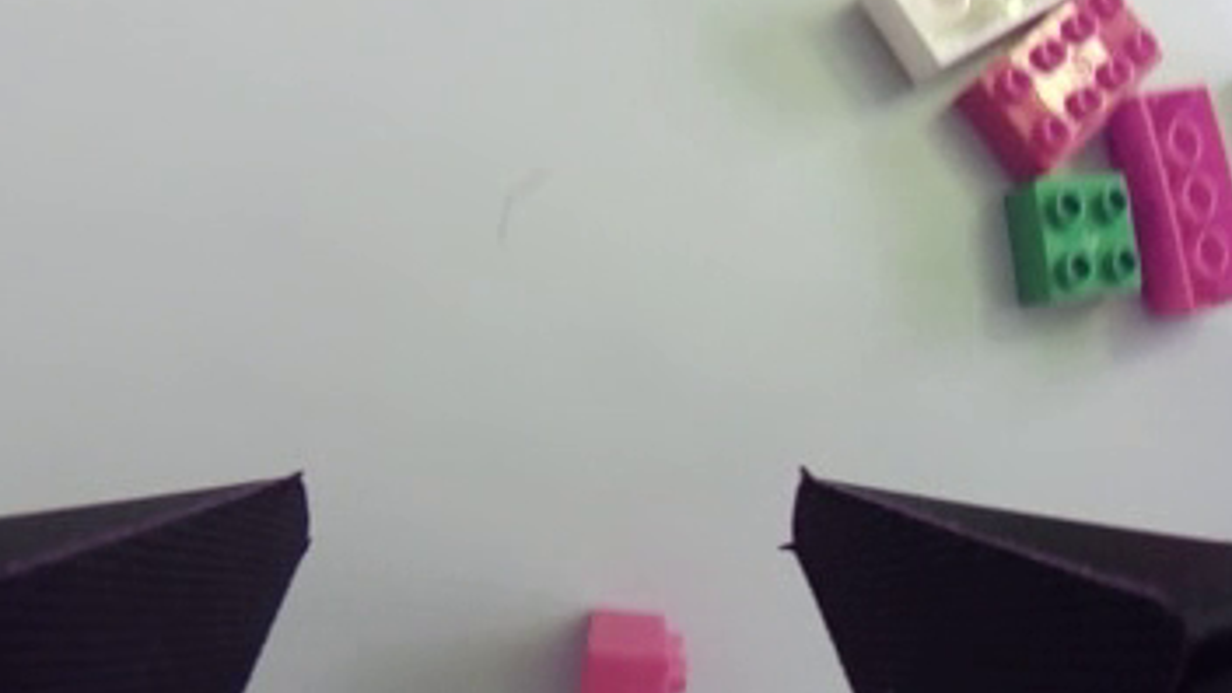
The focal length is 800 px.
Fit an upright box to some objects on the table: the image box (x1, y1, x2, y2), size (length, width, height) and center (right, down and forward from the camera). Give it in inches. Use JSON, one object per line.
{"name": "lime green toy brick", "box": [1004, 175, 1141, 304], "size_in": [1.3, 1.3, 0.9], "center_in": [4.8, -1.0, 7.4]}

